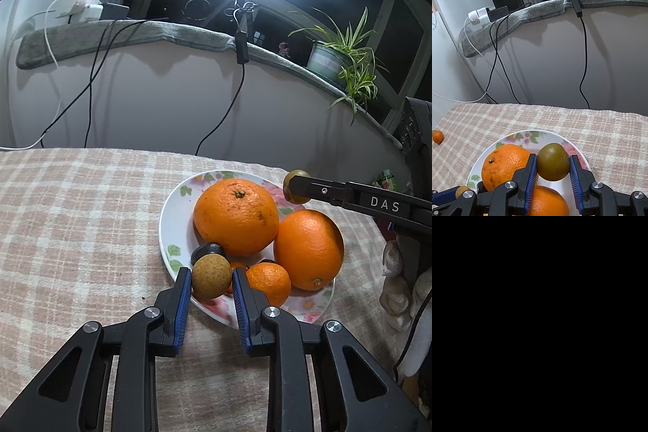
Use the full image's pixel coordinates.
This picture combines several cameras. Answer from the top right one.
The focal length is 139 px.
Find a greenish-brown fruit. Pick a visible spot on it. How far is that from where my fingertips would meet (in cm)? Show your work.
Where the fingertips would meet: at (553, 161), depth: about 12.9 cm
Greenish-brown fruit: at (553, 165), depth: about 10.7 cm
Forward = object depth - fingertip depth = 10.7 - 12.9 = -2.2 cm
Right of the fingertips: about 0.0 cm
Down from the fingertips: about -0.3 cm
Straight-line distance = sqrt(forward^2 + right^2 + down^2) = sqrt((-2.2)^2 + 0.0^2 + (-0.3)^2) = 2.2 cm
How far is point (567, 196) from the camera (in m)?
0.141
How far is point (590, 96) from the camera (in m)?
0.395
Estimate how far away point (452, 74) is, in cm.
41.9
